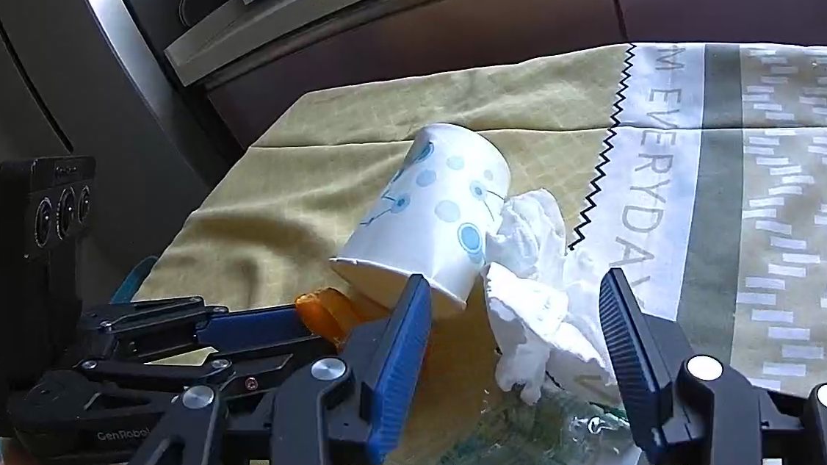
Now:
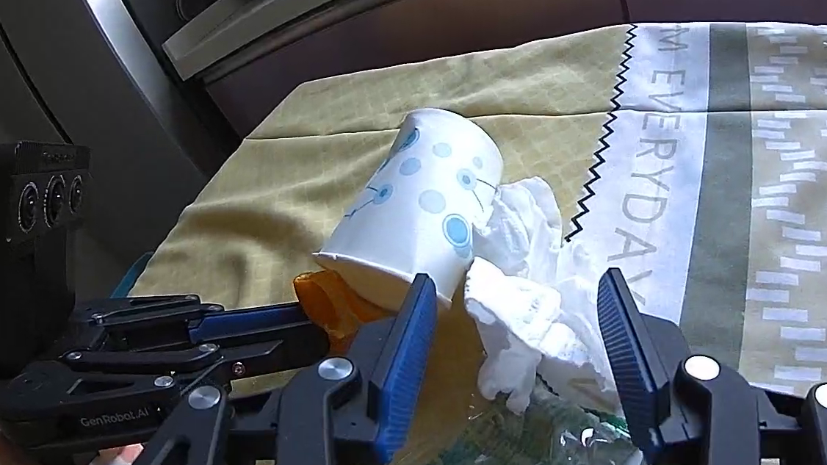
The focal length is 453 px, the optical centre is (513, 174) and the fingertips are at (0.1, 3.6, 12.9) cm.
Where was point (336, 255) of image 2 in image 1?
[356, 260]
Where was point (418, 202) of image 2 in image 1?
[434, 211]
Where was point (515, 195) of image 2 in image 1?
[524, 206]
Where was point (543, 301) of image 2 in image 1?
[554, 302]
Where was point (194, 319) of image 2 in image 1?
[201, 321]
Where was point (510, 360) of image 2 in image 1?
[523, 356]
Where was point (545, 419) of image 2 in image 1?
[554, 411]
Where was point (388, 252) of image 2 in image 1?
[406, 257]
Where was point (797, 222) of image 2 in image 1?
[784, 232]
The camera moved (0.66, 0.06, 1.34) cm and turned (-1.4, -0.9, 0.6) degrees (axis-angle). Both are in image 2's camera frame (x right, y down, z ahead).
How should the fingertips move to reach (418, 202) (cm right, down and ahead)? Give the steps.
Same point in image 1: (434, 211)
Lens distortion: small
Without the rotation = (434, 211) rotated by (1.4, 0.9, -0.6) degrees = (442, 201)
Parallax in x = 442 - 418 = 24 px
Pixels from centre = 442 - 513 = -71 px
Depth = (focal length · move right - pixels from centre · move ahead) / parallax = (453 · 0.66 - (-71) · 1.34) / 24 = (298.98 - (-95.14)) / 24 = 394.12 / 24 = 16.4 cm
Right of the camera = (x - centre x) · depth / focal length = (418 - 513) · 16.4 / 453 = -3.4 cm
Down from the camera = (y - centre y) · depth / focal length = (202 - 174) · 16.4 / 453 = 1.0 cm
From the fingertips = (right, down, depth) - fingertips = (-3.4, 1.0, 16.4) - (0.1, 3.6, 12.9) = (-3.5, -2.6, 3.5) cm
Between the fingers? no
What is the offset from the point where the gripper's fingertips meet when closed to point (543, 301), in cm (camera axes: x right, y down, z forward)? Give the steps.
Same point in image 1: (554, 302)
Lens distortion: small
Without the rotation = (554, 302) rotated by (1.4, 0.9, -0.6) degrees = (562, 290)
Parallax in x = 562 - 543 = 19 px
Pixels from centre = 562 - 513 = 49 px
Depth = (focal length · move right - pixels from centre · move ahead) / parallax = (453 · 0.66 - 49 · 1.34) / 19 = (298.98 - 65.66) / 19 = 233.32 / 19 = 12.3 cm
Right of the camera = (x - centre x) · depth / focal length = (543 - 513) · 12.3 / 453 = 0.8 cm
Down from the camera = (y - centre y) · depth / focal length = (301 - 174) · 12.3 / 453 = 3.4 cm
From the fingertips = (right, down, depth) - fingertips = (0.8, 3.4, 12.3) - (0.1, 3.6, 12.9) = (0.7, -0.2, -0.6) cm
Between the fingers? yes
